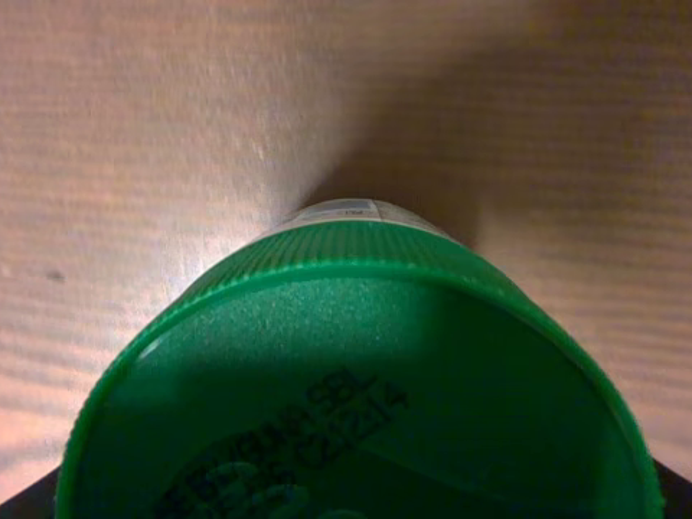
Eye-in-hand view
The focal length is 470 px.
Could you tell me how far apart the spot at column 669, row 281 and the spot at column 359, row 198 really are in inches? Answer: about 3.8in
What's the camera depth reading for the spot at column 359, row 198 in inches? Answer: about 5.7in
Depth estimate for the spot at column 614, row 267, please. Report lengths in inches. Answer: about 5.6in
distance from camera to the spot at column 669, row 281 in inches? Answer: about 5.6in
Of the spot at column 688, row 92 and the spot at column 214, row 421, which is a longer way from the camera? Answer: the spot at column 688, row 92
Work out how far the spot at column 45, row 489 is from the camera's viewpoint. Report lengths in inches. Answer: about 2.4in
